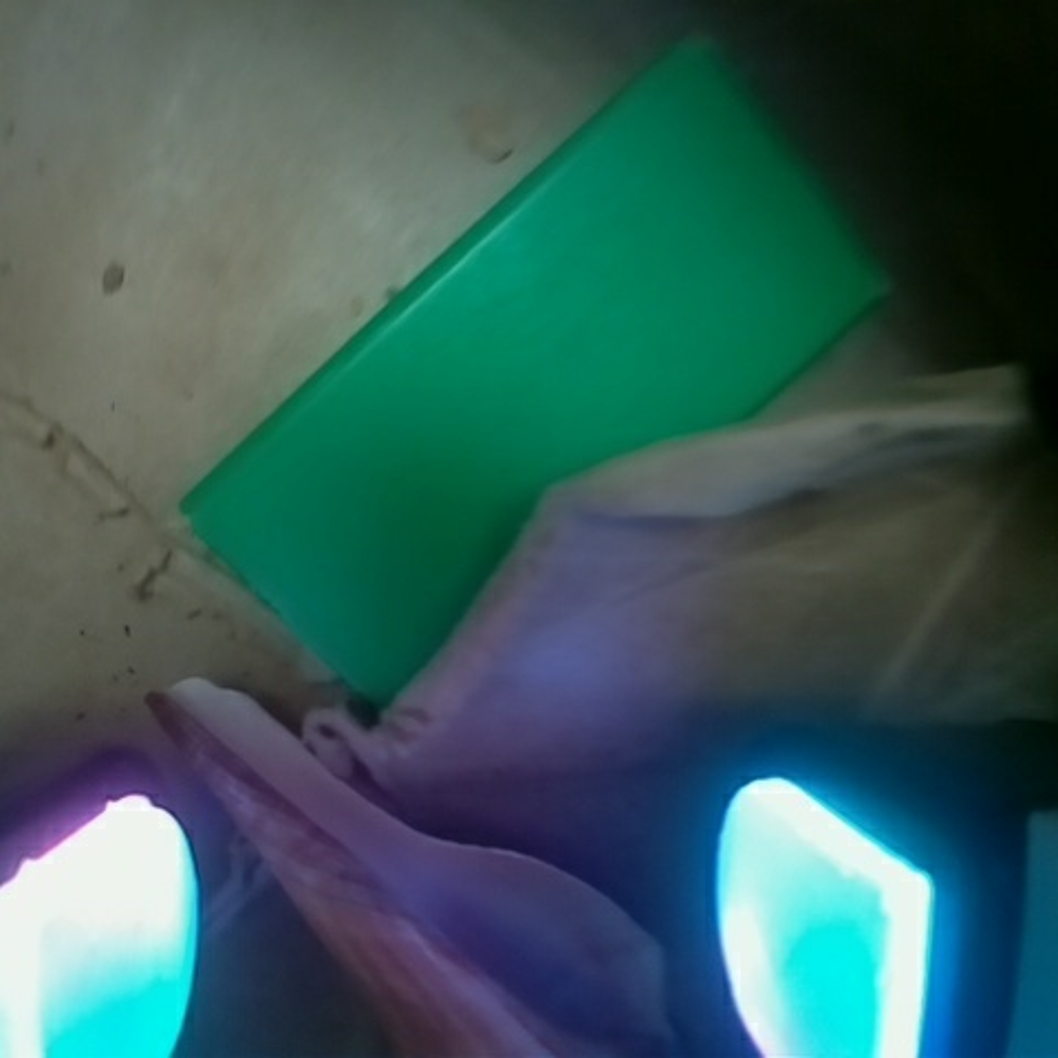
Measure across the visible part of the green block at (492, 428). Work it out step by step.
Physical span ≈ 6.1 cm
Edge pixels: (283, 617), (794, 157)
Span in pixels = √((794 − 283)² + (617 − 157)²) = 688 px
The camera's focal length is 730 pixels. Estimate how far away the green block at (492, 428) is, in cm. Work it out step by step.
Depth = focal length × physical span ÷ span in pixels = 730 × 6.1 ÷ 688 = 6.5 cm
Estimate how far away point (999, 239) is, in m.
0.072
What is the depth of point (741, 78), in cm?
7.3
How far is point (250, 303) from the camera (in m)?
0.075
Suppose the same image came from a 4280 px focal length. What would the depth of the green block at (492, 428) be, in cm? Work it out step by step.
Depth = focal length × physical span ÷ span in pixels = 4280 × 6.1 ÷ 688 = 37.9 cm
